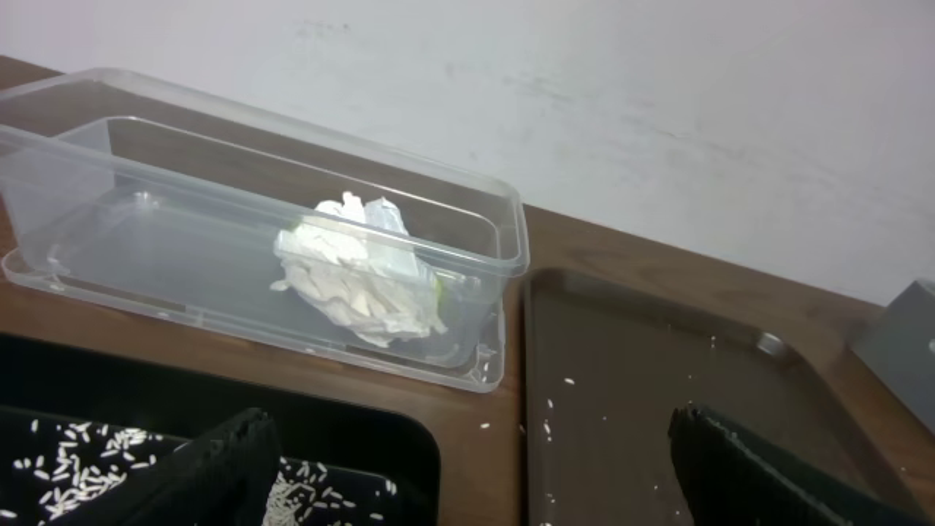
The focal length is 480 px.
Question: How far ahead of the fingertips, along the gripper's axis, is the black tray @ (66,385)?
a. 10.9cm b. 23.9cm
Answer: a

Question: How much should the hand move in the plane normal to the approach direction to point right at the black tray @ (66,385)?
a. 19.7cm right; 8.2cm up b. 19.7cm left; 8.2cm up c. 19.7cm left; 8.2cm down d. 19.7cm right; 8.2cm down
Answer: c

